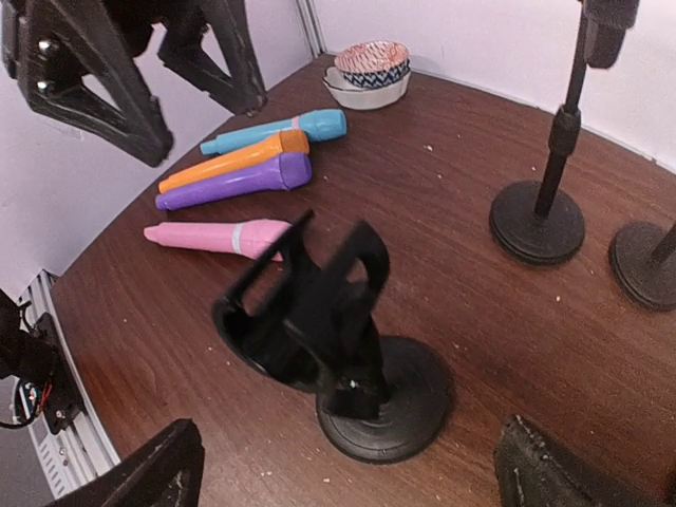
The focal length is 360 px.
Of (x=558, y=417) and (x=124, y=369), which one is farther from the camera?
(x=124, y=369)

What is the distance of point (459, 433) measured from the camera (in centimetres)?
25.7

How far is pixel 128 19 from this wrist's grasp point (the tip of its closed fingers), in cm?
19.2

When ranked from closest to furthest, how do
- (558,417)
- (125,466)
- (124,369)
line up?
(125,466)
(558,417)
(124,369)

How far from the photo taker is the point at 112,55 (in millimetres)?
85

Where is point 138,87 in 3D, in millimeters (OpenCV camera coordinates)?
(-65, -52, 93)

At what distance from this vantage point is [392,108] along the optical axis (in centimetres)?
51.8

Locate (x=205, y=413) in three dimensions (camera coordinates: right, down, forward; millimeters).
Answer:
(-134, 158, 307)

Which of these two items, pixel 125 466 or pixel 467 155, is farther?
pixel 467 155

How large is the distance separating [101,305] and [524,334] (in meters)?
0.510

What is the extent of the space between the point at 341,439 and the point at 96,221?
1.852ft

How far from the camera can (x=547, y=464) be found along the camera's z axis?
0.207ft

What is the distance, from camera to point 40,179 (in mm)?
428

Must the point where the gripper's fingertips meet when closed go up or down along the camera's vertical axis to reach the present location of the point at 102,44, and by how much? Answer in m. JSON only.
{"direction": "up", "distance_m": 0.119}

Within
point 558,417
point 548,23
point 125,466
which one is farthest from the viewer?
point 548,23

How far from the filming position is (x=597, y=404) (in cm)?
23.8

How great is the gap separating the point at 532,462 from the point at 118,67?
16.2 cm

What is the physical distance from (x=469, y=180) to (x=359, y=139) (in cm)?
16.7

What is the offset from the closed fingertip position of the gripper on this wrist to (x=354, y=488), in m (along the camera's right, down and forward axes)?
(0.007, 0.138, 0.156)

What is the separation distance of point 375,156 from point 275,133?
0.137 meters

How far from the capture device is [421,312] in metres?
0.327

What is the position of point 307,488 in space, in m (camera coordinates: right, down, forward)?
(-0.030, 0.198, 0.253)

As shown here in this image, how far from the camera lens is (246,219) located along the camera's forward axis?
1.446ft

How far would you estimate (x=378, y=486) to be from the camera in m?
0.245

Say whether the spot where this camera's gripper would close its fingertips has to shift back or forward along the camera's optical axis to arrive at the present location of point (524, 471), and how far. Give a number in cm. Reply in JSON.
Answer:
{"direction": "back", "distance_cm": 1.8}

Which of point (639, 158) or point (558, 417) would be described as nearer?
point (558, 417)
